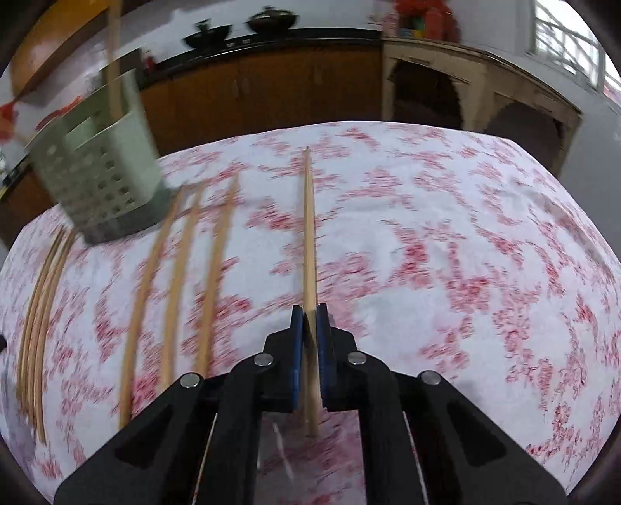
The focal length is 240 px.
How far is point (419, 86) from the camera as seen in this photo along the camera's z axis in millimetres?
1012

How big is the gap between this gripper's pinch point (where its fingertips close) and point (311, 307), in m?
0.007

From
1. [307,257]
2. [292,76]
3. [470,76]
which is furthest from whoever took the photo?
[292,76]

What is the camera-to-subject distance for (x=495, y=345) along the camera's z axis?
109mm

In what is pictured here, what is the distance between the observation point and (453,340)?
0.116m

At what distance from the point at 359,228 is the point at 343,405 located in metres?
0.132

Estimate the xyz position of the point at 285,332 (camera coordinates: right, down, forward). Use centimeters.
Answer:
(-1.1, 3.4, 9.9)

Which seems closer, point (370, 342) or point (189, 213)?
point (370, 342)

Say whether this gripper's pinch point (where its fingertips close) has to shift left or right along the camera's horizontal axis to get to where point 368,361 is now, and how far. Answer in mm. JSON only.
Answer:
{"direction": "right", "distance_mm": 19}

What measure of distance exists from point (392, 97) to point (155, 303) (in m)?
1.417

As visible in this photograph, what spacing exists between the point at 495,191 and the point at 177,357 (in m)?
0.334

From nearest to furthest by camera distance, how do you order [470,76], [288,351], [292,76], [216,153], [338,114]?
[288,351] < [216,153] < [470,76] < [292,76] < [338,114]

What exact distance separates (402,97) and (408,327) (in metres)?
1.411

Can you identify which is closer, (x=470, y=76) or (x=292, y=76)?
(x=470, y=76)

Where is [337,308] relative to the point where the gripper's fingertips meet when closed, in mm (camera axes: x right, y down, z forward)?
(15, -4, 7)

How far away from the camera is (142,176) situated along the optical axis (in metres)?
0.168

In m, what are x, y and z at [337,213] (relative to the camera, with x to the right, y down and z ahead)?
(0.022, -0.031, 0.189)

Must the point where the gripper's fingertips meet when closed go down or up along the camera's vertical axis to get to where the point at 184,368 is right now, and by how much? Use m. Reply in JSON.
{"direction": "down", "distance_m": 0.030}

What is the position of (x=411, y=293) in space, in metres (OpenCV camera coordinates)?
(0.063, 0.025, 0.139)

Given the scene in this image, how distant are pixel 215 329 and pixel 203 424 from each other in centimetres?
7.7

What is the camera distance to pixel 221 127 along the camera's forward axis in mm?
1178

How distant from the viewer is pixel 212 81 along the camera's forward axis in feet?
3.136

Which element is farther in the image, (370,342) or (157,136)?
(157,136)

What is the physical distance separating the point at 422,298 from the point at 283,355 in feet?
0.314

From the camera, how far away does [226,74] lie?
0.943m

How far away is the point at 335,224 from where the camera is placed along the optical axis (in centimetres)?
18.1

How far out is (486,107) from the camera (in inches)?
18.89
